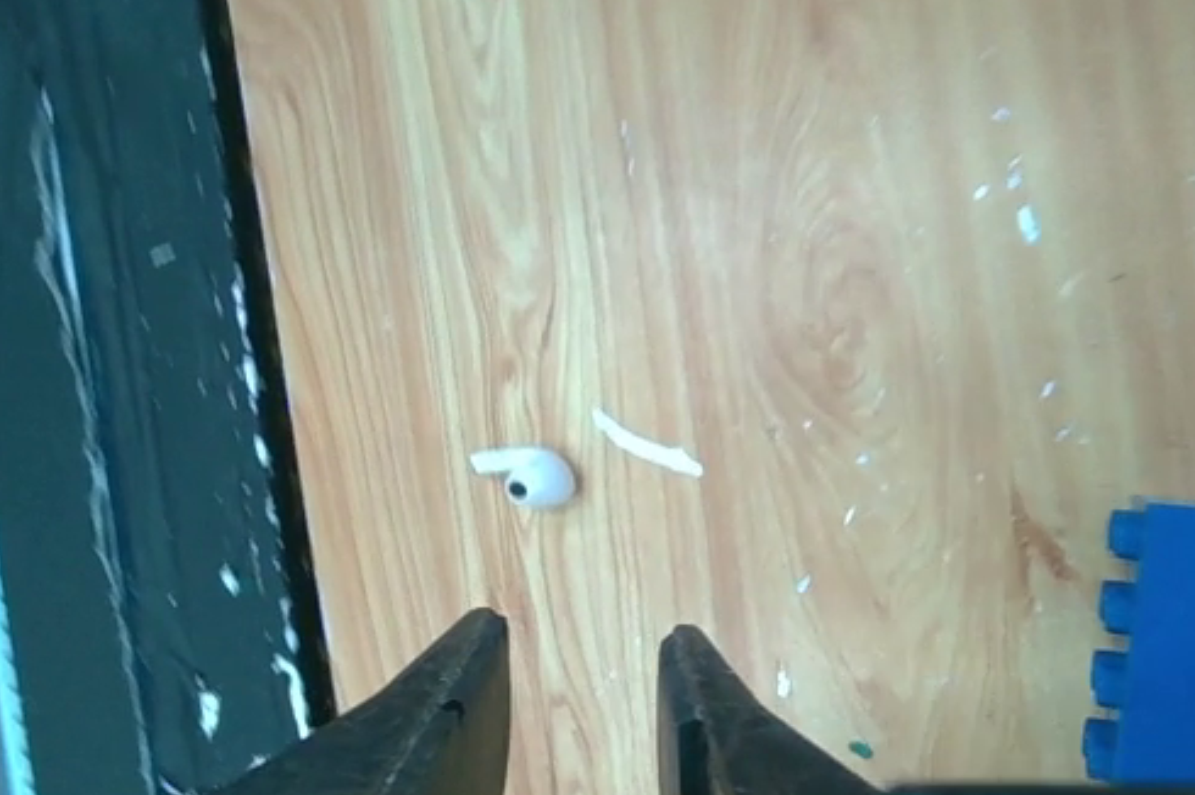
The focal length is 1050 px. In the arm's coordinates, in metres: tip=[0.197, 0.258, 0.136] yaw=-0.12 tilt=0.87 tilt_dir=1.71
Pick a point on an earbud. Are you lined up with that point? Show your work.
Earbud: pixel (535, 471)
Going straight down, the gripper lands at: (749, 560)
Gap right in the picture ≈ -0.056 m
Gap up in the picture ≈ 0.022 m
Picture right, in the arm's axes = (cos(yaw), sin(yaw)) = (cos(-0.12), sin(-0.12)) = (0.993, -0.120)
Picture up, in the arm's axes = (-sin(yaw), cos(yaw)) = (0.120, 0.993)
Move = gap right × picture right + gap up × picture up = -0.056 × (0.993, -0.120) + 0.022 × (0.120, 0.993) = (-0.053, 0.029) m
New position = tip + move = (0.197, 0.258) + (-0.053, 0.029) = (0.144, 0.287) m
Distance to move = √((-0.053)² + 0.029²) = 0.060 m
Lined up (within 0.02 m)? 0.060 ≥ 0.02, so no
